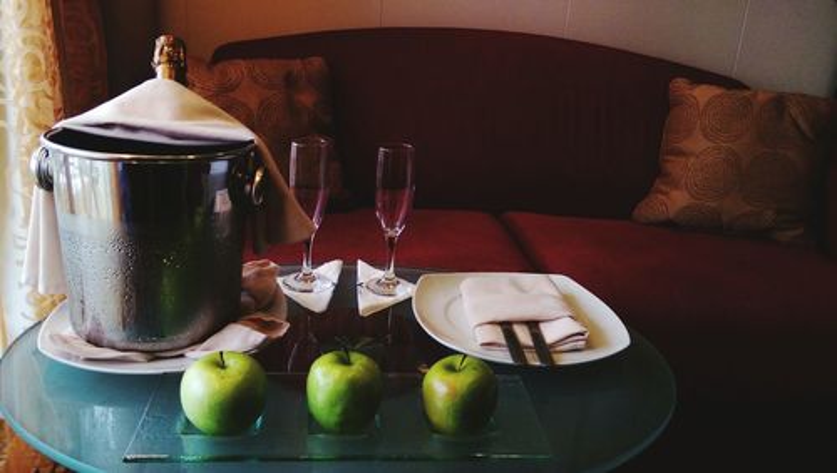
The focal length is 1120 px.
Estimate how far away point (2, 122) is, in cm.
158.3
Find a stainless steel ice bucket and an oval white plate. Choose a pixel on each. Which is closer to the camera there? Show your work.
Stainless steel ice bucket: pixel (148, 234), depth ~ 106.1 cm
Oval white plate: pixel (461, 338), depth ~ 122.1 cm
Depths: 106.1 < 122.1
Closer to the camera: stainless steel ice bucket
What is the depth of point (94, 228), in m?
1.065
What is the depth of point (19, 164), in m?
1.588
